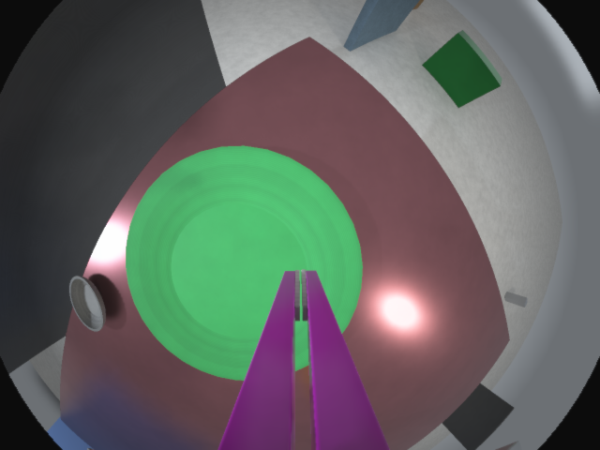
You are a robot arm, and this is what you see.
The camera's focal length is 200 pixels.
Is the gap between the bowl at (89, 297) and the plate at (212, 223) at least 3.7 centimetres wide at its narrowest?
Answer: yes
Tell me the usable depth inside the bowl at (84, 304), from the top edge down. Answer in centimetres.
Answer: around 1.8 centimetres
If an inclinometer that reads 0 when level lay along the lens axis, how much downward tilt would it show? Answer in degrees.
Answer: around 82 degrees
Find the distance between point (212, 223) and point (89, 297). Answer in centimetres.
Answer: around 24.0 centimetres
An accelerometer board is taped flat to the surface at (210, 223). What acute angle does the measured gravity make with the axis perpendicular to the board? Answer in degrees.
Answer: around 0 degrees
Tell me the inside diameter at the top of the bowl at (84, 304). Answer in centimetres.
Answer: around 7.4 centimetres
